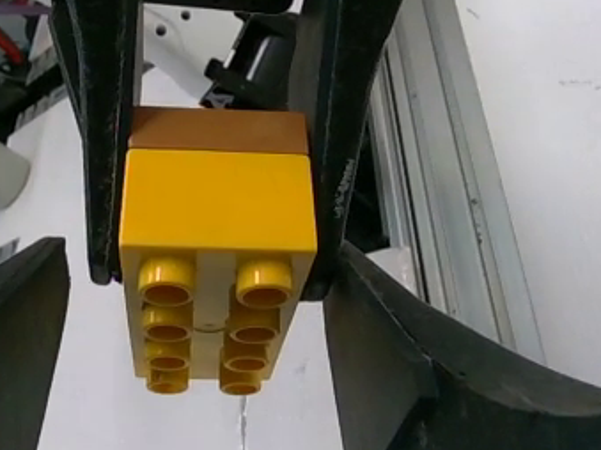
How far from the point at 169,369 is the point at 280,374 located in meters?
0.379

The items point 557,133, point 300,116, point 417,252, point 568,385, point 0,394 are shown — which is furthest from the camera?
point 417,252

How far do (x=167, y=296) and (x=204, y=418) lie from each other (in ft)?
1.481

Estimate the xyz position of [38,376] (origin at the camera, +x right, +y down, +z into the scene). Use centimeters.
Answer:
(-4.8, 2.8, 12.5)

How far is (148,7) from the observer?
1.414ft

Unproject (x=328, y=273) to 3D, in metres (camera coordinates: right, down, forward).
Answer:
(0.005, 0.009, 0.134)

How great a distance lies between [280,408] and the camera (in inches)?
19.73

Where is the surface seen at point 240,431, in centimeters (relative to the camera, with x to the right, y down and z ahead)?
(-4.5, 14.9, 51.6)

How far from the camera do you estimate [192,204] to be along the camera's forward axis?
4.31 inches

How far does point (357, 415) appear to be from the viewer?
116 millimetres

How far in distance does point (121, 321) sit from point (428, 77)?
0.352m

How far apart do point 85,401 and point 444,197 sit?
36.8 cm

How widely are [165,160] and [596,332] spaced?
0.347 meters

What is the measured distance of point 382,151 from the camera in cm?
54.7

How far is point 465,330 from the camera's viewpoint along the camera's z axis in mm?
98

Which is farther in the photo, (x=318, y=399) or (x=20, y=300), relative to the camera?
(x=318, y=399)

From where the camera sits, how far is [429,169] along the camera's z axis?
52.6 cm

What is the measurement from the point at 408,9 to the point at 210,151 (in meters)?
0.536

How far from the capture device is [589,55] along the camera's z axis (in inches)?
18.81

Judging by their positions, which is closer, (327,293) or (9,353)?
(9,353)

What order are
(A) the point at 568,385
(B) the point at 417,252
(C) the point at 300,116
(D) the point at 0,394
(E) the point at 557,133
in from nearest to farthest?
1. (A) the point at 568,385
2. (D) the point at 0,394
3. (C) the point at 300,116
4. (E) the point at 557,133
5. (B) the point at 417,252

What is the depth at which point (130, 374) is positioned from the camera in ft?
2.005

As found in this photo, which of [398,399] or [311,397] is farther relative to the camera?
[311,397]
